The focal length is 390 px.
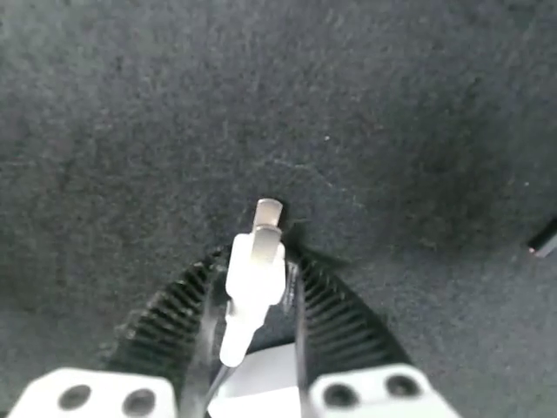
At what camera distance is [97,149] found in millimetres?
94

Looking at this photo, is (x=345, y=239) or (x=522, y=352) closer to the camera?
(x=345, y=239)

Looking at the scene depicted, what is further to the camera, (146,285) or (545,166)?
(146,285)

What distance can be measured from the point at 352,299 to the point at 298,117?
0.048m

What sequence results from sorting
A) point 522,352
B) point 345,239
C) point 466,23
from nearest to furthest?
point 466,23
point 345,239
point 522,352

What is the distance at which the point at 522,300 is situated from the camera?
0.119m

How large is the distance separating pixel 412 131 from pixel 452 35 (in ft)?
0.070

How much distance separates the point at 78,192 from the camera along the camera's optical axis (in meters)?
0.101

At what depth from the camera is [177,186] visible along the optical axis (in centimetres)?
9.9

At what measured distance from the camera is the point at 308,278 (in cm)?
11.0

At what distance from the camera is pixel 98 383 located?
7.5cm

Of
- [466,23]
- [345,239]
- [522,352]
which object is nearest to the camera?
[466,23]

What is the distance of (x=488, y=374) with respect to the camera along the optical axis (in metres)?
0.136

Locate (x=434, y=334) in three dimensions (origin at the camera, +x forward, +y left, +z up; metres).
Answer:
(0.127, -0.052, -0.042)

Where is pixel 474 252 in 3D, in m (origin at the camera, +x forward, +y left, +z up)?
(0.111, -0.056, -0.013)

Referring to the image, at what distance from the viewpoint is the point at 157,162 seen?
96 millimetres

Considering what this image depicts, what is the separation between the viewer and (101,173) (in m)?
0.098

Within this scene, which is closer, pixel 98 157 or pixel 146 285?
pixel 98 157

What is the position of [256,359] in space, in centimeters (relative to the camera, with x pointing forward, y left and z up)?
(13.6, 0.6, -5.3)

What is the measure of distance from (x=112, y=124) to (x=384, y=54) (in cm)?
6.2

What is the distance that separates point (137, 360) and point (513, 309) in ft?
0.356

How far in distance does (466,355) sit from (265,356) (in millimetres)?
67
